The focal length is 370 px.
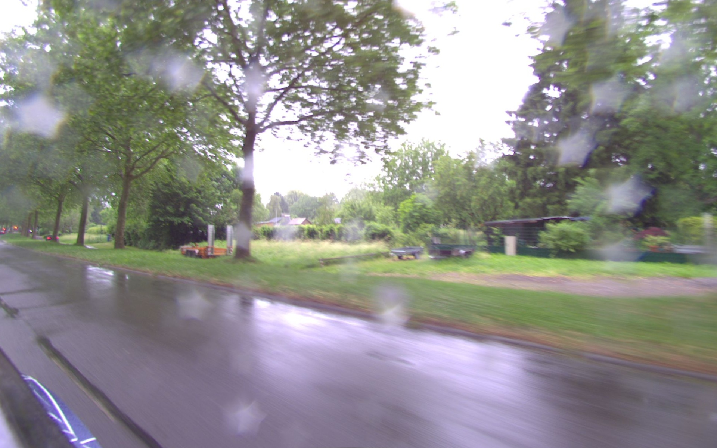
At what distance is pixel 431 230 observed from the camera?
29.7 m

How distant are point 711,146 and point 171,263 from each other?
33.3 meters

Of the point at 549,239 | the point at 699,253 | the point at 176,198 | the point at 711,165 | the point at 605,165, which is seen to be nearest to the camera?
the point at 699,253

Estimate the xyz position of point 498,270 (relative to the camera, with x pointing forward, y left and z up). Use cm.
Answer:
(1782, -696, -224)

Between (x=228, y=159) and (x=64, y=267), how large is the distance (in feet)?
40.1

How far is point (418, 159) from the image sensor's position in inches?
2363

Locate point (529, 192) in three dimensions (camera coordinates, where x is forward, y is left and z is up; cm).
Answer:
(3315, -1574, 260)

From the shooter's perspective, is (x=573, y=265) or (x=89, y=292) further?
(x=573, y=265)

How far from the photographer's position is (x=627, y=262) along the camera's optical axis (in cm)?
1873

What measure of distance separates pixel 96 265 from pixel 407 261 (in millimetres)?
15813

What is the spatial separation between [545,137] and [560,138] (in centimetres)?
120

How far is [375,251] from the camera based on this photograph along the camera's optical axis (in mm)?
24979

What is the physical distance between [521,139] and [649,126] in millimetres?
9443

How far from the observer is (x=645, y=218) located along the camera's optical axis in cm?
3445

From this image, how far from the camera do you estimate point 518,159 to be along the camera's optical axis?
33451 mm

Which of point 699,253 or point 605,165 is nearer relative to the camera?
point 699,253

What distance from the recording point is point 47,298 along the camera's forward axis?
27.5 feet

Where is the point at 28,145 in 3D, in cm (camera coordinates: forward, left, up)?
(1978, 1720, 399)

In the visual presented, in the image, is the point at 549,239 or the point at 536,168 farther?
the point at 536,168

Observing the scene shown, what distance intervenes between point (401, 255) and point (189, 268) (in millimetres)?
14555

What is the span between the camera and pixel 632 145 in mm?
28021

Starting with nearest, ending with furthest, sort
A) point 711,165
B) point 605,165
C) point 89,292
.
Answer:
1. point 89,292
2. point 711,165
3. point 605,165

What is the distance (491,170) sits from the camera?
3434 cm
